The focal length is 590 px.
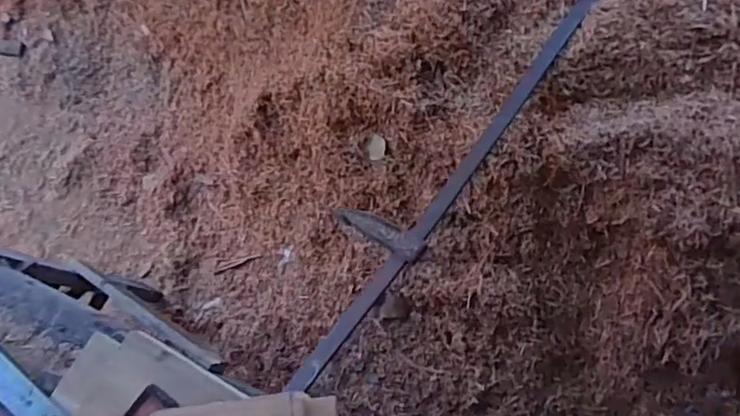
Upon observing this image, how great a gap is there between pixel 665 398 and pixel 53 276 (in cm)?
100.4

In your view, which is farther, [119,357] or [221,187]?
[221,187]

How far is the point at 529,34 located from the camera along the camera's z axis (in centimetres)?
89.0

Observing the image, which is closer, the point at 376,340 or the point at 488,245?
the point at 488,245

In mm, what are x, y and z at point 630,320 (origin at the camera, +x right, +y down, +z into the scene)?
(415, 179, 899)

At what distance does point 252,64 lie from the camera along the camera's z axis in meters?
1.199

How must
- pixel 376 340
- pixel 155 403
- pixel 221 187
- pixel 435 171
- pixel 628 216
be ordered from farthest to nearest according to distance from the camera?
pixel 221 187
pixel 376 340
pixel 435 171
pixel 628 216
pixel 155 403

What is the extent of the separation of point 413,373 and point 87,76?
1.002 m

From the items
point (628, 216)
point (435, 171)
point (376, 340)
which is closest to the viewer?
point (628, 216)

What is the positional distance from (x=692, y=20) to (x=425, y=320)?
0.642m

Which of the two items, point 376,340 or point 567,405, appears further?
point 376,340

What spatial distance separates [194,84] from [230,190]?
243 mm

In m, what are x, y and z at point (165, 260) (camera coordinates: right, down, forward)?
(-0.427, 0.114, 1.306)

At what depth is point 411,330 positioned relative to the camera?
1.052m

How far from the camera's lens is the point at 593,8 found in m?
0.882

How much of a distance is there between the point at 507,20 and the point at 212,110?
649mm

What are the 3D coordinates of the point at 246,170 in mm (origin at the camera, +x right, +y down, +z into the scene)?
(-237, -73, 1205)

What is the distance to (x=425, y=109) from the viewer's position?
36.84 inches

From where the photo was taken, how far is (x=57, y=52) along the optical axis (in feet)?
4.753

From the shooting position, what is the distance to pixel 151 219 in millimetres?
1343

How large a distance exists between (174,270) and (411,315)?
55.3 cm

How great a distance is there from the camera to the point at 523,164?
2.891 feet

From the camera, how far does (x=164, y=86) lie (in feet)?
4.468
